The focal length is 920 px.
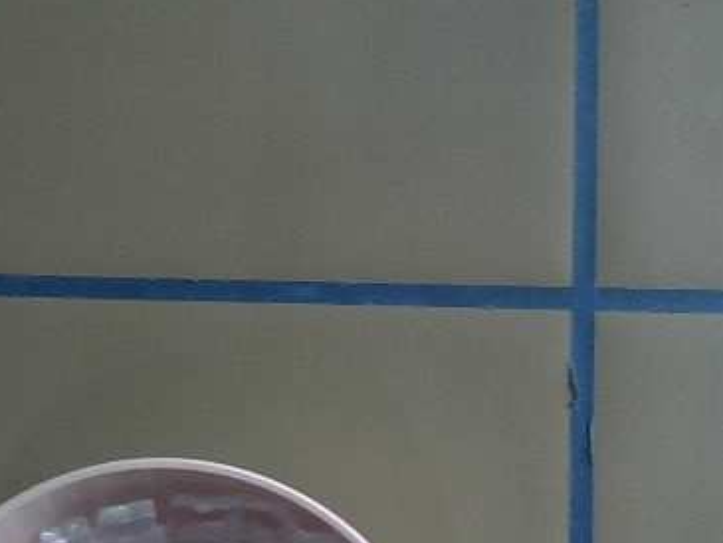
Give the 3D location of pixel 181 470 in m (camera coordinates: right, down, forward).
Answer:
(-0.061, 0.068, 0.311)

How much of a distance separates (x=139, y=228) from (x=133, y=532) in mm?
141

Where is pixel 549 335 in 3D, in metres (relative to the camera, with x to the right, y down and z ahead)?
(0.082, 0.028, 0.398)

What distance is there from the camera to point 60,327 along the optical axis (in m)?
0.418

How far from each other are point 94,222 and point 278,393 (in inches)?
4.55

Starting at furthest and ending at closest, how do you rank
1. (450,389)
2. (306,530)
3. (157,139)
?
1. (157,139)
2. (450,389)
3. (306,530)

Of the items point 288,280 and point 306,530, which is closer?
point 306,530

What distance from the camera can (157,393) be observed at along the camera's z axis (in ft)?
1.344

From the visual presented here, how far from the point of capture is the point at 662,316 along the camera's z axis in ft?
1.295

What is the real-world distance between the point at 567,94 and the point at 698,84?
0.057 m

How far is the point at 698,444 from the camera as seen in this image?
38.5 cm

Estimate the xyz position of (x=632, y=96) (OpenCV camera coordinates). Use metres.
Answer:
(0.121, -0.078, 0.410)

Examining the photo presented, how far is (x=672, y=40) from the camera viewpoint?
0.412 meters

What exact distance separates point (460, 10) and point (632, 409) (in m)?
0.194

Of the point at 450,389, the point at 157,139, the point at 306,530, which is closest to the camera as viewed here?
the point at 306,530

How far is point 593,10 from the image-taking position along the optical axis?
0.417m

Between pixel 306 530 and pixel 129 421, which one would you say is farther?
pixel 129 421

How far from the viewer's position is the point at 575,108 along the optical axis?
0.412m

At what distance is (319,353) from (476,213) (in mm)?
94

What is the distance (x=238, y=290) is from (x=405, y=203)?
0.084 metres

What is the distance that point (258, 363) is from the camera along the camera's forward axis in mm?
407

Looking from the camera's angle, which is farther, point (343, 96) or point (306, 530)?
point (343, 96)

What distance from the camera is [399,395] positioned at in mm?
400
